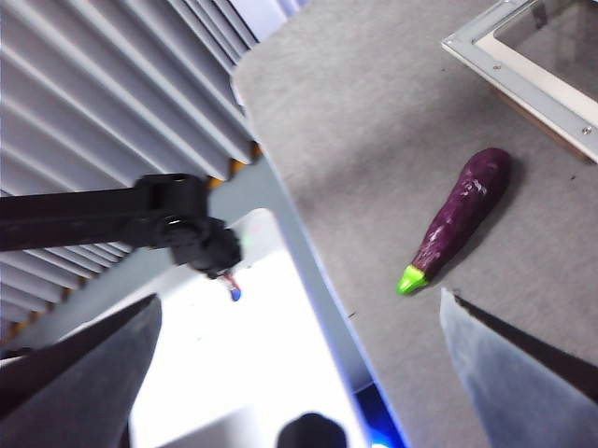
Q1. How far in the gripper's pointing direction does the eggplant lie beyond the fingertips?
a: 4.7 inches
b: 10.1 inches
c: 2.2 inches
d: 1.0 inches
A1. b

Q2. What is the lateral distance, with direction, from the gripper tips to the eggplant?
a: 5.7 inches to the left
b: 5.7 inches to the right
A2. b

